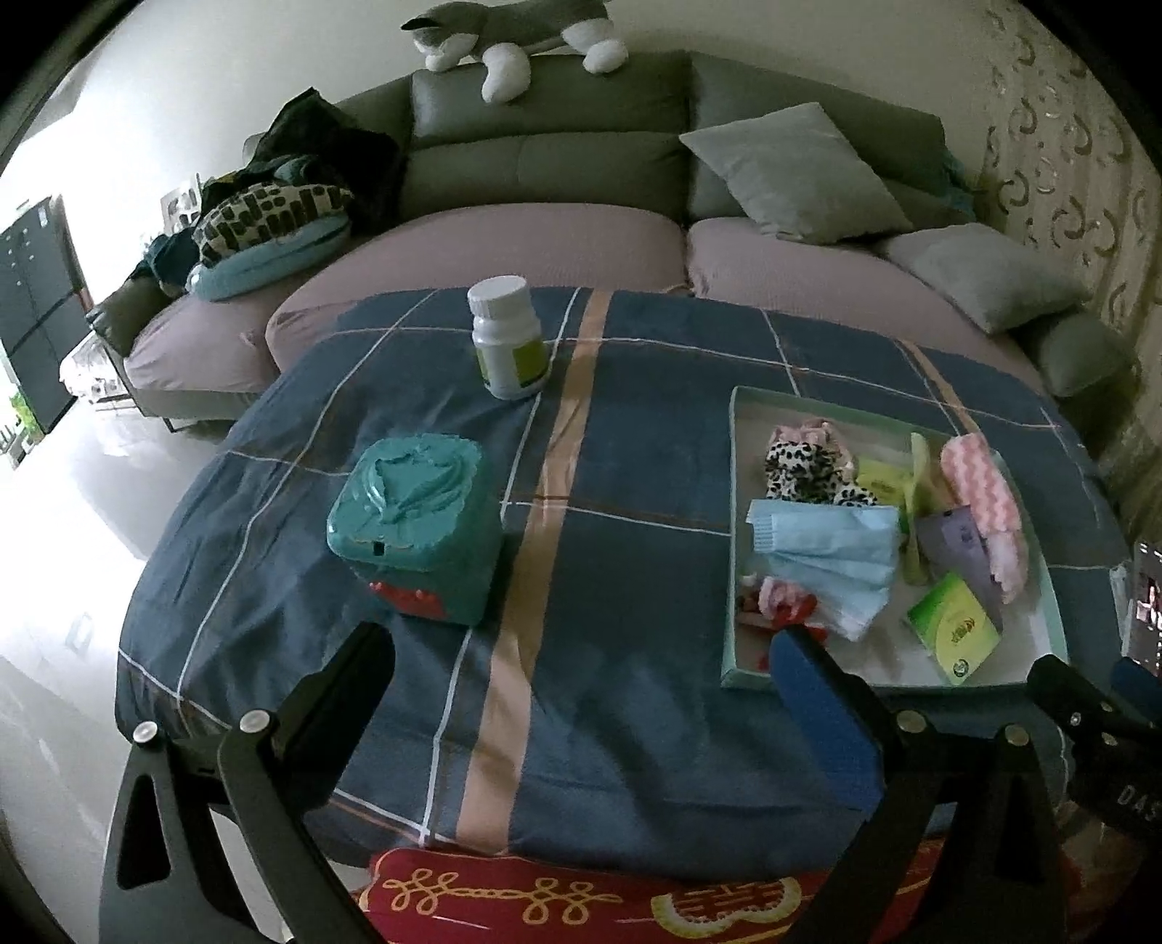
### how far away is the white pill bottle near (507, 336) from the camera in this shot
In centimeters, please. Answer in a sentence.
The white pill bottle near (507, 336) lies at roughly 34.5 cm from the camera.

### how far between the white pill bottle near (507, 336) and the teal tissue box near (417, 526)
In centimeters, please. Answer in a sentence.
Measured point to point, the white pill bottle near (507, 336) and the teal tissue box near (417, 526) are 20.7 cm apart.

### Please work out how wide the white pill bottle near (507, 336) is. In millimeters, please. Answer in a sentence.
To fit around the white pill bottle near (507, 336), the fingers should spread 58 mm.

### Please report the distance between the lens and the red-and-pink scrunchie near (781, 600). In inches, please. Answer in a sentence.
The distance from the camera to the red-and-pink scrunchie near (781, 600) is 8.6 in.

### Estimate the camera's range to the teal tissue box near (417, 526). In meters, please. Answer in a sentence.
Relative to the camera, the teal tissue box near (417, 526) sits at a depth of 0.199 m.

